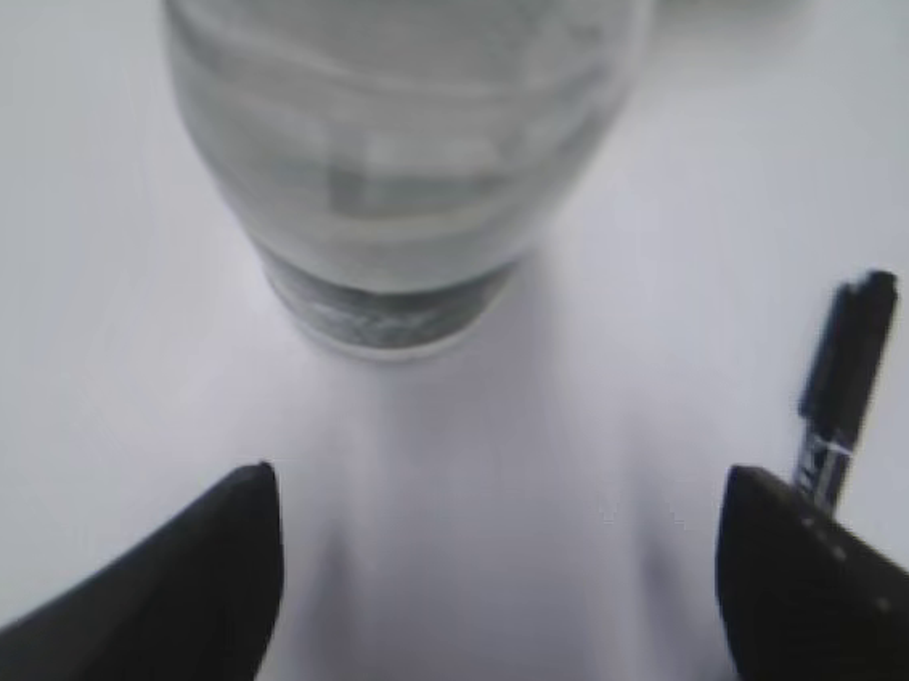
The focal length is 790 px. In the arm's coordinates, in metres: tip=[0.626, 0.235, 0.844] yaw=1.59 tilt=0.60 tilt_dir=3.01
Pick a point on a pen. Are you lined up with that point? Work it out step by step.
Pen: pixel (835, 402)
Spot straight below the gripper: (462, 508)
Gap right in the picture ≈ 0.089 m
Gap up in the picture ≈ 0.026 m
Picture right, in the arm's axes = (cos(yaw), sin(yaw)) = (cos(1.59), sin(1.59)) = (-0.019, 1.000)
Picture up, in the arm's axes = (-sin(yaw), cos(yaw)) = (-1.000, -0.019)
Move = gap right * picture right + gap up * picture up = 0.089 * (-0.019, 1.000) + 0.026 * (-1.000, -0.019) = (-0.028, 0.089) m
Target = tip + move = (0.626, 0.235) + (-0.028, 0.089) = (0.598, 0.324) m
Distance to move = sqrt((-0.028)^2 + 0.089^2) = 0.093 m
Lined up (within 0.02 m)? 0.093 >= 0.02, so no
